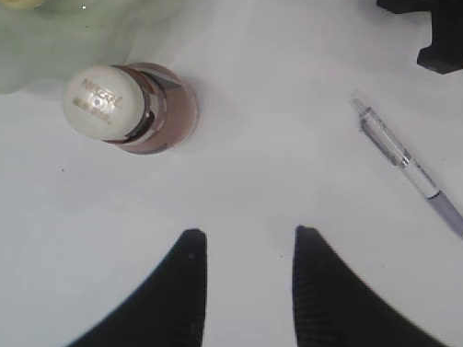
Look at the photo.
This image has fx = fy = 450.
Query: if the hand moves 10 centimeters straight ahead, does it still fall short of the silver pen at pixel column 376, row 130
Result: yes
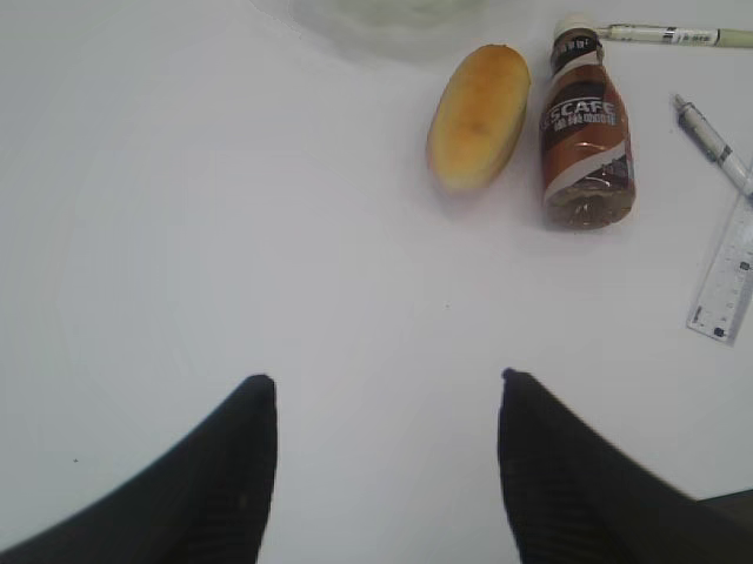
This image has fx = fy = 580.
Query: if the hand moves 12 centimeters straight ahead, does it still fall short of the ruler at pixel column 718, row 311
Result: yes
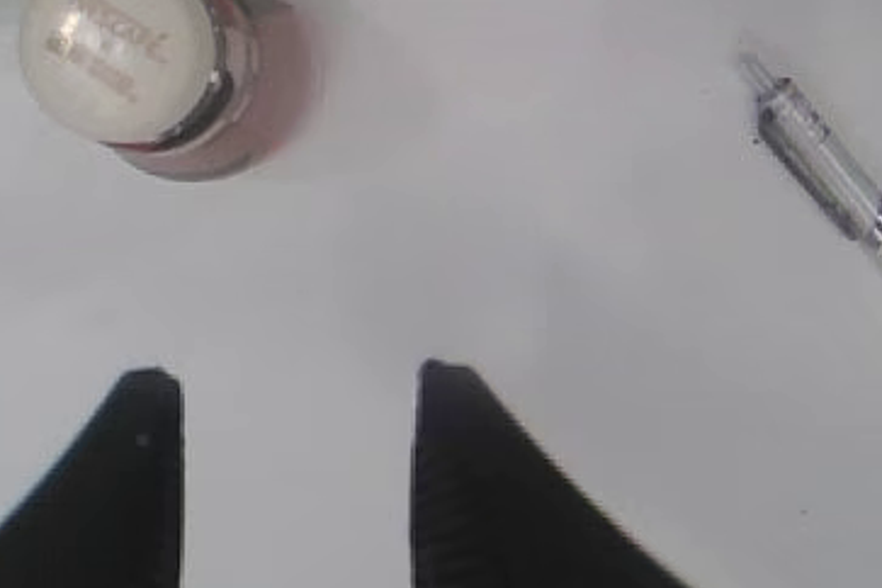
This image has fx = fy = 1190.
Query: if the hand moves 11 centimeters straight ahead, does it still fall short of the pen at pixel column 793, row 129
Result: yes
